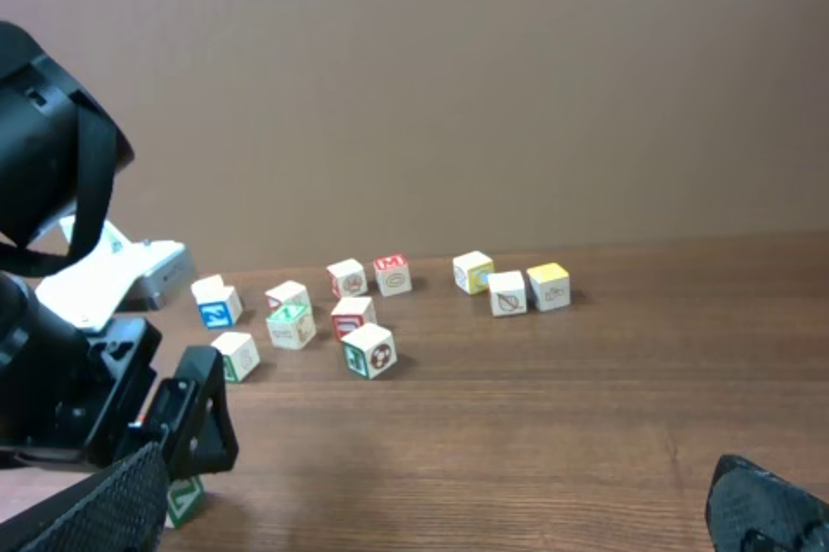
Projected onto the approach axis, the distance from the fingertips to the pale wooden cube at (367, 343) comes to three hundred eight millimetres.
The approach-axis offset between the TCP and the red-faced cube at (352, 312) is three hundred fifty-nine millimetres.
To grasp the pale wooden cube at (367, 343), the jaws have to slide left.
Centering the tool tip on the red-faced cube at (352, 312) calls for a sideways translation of seventy-seven millimetres to the left.
